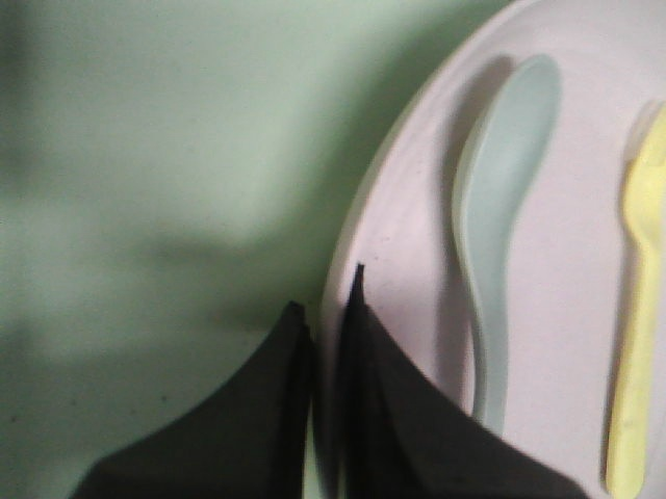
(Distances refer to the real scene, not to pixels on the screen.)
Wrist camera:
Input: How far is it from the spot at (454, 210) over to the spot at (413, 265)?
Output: I'd say 22 millimetres.
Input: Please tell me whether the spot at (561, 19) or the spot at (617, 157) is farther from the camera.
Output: That would be the spot at (617, 157).
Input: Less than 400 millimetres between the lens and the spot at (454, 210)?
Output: yes
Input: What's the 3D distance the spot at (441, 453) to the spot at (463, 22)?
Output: Best guess: 150 millimetres.
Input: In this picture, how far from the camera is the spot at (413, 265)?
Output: 152 millimetres from the camera.
